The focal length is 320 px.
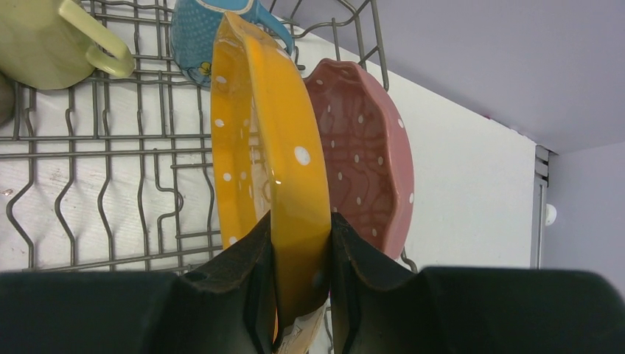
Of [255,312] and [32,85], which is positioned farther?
[32,85]

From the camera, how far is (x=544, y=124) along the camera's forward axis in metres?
0.496

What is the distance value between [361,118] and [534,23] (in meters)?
0.245

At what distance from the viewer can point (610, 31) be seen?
1.036 ft

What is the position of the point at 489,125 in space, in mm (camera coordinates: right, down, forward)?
(285, -81, 504)

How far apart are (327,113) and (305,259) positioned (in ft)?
0.683

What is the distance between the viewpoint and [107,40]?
0.806 feet

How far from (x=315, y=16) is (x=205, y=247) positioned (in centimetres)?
29.4

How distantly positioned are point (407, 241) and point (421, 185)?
8.0cm

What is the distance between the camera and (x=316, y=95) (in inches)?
11.96

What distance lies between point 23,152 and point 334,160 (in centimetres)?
27.5

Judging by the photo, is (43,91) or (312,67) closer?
(43,91)

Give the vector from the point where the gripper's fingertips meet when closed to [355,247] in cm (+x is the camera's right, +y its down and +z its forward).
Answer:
(1.7, 0.3, -5.3)

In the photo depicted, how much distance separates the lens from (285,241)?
0.102 m

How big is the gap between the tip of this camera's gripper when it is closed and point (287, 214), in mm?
48

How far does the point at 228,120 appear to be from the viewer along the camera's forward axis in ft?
0.813

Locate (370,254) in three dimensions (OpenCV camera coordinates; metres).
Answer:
(0.017, 0.022, 0.091)

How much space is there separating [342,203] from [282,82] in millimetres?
172

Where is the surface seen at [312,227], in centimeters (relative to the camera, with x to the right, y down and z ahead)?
(0.1, 1.7, 10.6)

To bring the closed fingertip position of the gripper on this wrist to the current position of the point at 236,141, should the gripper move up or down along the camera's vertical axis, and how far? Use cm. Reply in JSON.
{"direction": "up", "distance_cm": 4.5}

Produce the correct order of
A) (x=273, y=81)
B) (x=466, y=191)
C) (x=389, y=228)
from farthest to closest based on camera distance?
(x=466, y=191)
(x=389, y=228)
(x=273, y=81)

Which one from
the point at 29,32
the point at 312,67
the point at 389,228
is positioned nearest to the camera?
the point at 389,228

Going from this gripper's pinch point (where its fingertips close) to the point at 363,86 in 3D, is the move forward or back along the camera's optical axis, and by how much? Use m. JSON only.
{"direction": "forward", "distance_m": 0.060}

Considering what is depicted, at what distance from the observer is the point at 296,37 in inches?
15.32

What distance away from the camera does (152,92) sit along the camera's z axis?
1.071ft

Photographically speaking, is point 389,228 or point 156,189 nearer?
point 389,228

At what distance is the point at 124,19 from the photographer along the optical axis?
32.4cm
